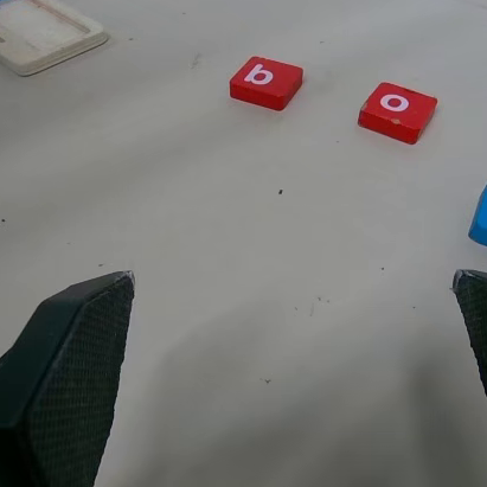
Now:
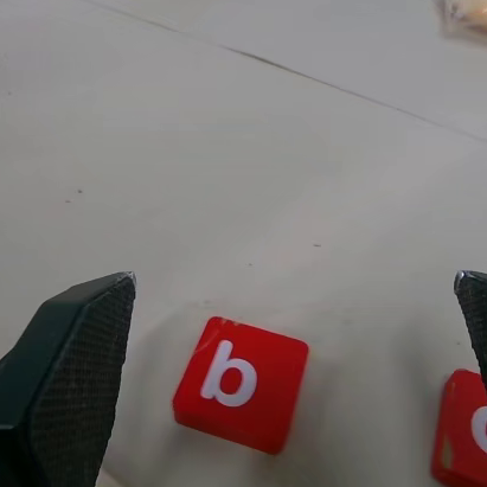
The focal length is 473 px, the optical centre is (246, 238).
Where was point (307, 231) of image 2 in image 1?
[302, 32]
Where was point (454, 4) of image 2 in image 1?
out of view
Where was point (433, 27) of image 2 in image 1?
out of view
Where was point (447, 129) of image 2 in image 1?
out of view
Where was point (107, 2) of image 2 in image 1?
out of view
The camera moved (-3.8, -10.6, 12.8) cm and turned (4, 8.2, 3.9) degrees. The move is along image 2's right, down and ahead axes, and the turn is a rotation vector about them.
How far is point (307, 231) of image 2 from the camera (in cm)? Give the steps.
In image 1: (302, 32)
Lens distortion: small
Corrected for the turn = (302, 32) rotated by (-4, -8.2, -3.9) degrees = (221, 70)
Shift in y = 70 - 231 = -161 px
Pixels from centre = 70 - 238 = -168 px
Depth = (focal length * move down - pixels from centre * move ahead) / shift = (473 * (-10.6) - (-168) * 12.8) / (-161) = (-5013.8 - (-2150.4)) / (-161) = -2863.4 / (-161) = 17.8 cm
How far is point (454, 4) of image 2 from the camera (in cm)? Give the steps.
In image 1: out of view, so can't triangulate
Depth ≈ 34.1 cm
